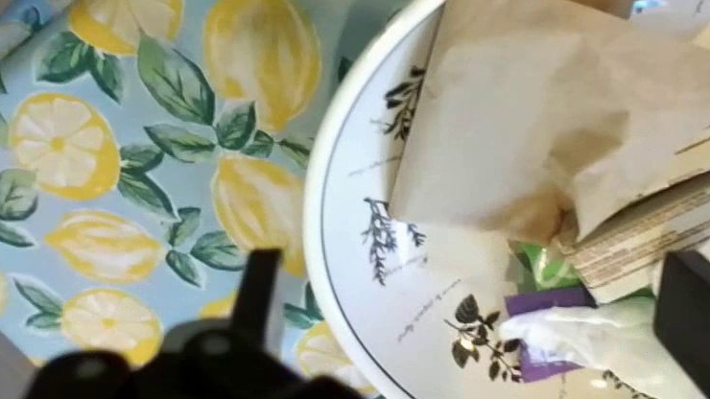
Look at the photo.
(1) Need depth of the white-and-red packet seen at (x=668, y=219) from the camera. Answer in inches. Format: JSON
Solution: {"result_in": 13.8}
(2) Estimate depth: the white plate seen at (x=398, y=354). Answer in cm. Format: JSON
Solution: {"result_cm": 41.2}
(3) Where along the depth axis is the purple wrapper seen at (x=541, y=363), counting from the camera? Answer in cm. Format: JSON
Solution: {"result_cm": 42.6}
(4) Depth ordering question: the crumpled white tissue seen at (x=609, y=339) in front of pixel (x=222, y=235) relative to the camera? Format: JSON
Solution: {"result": true}
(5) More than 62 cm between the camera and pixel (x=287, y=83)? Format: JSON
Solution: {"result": false}
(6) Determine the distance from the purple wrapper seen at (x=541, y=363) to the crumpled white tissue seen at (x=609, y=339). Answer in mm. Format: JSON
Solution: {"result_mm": 54}
